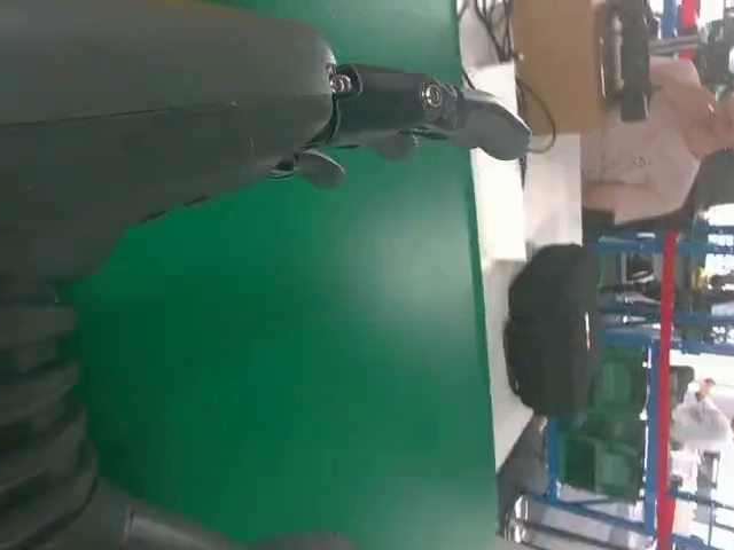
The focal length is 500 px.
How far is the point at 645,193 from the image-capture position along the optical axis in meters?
1.329

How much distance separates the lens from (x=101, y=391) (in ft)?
0.920

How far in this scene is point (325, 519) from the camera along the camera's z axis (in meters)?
0.442

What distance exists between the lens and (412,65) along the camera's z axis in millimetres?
515
